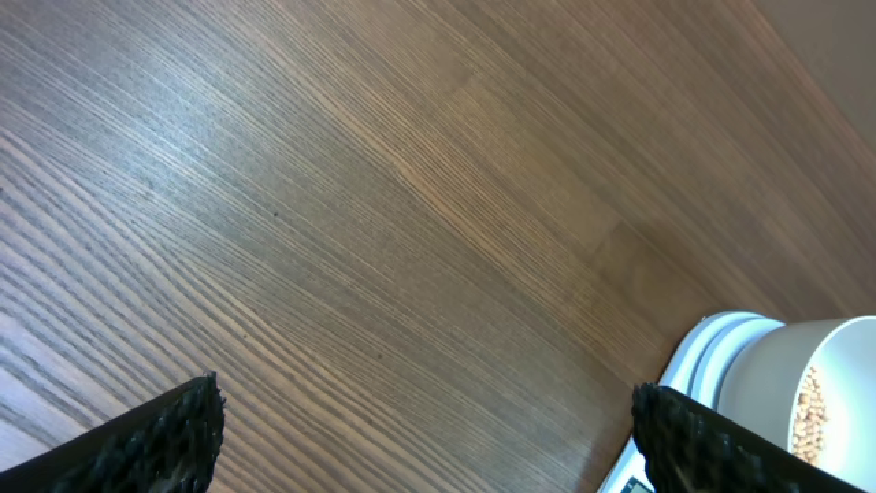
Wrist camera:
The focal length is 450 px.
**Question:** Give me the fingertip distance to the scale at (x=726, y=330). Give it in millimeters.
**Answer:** Around 340 millimeters, I'd say.

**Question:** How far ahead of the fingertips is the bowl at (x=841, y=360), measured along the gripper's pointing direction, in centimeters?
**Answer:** Approximately 20 centimeters.

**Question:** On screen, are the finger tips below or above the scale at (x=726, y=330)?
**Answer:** In the image, the finger tips are below the scale at (x=726, y=330).

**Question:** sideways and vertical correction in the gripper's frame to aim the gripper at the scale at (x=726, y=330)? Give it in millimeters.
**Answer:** The gripper should go 226 millimeters to the right and 138 millimeters down.

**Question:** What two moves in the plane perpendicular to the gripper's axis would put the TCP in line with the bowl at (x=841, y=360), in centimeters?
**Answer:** To center the bowl at (x=841, y=360) on the tool axis, the gripper moves 31 centimeters to the right and 16 centimeters down.

